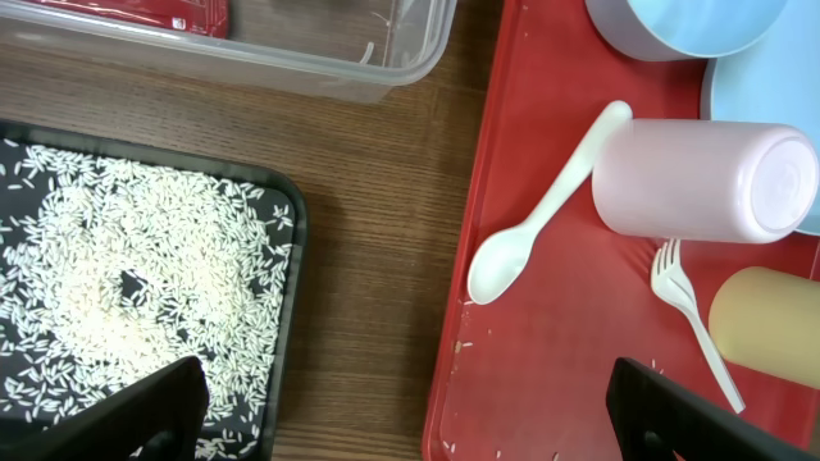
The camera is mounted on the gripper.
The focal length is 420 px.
### How far are the fingers' ends from the red tray at (x=579, y=315)?
1: 0.123 m
2: 0.068 m
3: 0.400 m
4: 0.222 m
4

### what sideways move puts the gripper in line with the black tray at (x=23, y=133)?
1: 0.198 m left
2: 0.198 m right
1

### Is the spoon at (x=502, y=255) less than 0.1 m from where the fingers end?
1: No
2: Yes
1

### Would a 0.061 m advance of the TCP along its approach vector fall short of the black tray at (x=23, y=133)?
1: No
2: Yes
2

